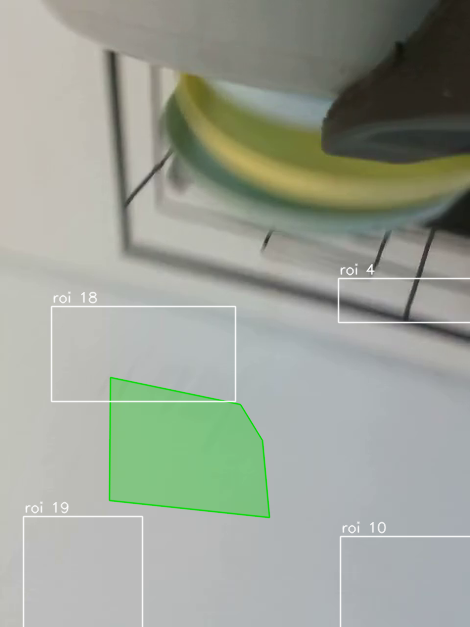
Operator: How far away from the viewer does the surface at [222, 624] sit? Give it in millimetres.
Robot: 452 mm
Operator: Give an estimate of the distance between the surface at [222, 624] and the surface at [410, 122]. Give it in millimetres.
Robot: 452 mm
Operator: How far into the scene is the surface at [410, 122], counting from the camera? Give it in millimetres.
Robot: 87 mm
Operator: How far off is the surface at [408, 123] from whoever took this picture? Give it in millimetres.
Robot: 88 mm
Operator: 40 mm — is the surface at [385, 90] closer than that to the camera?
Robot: No
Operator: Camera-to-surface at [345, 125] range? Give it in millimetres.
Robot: 105 mm
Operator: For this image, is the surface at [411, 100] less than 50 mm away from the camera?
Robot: No
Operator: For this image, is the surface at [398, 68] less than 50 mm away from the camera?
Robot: No
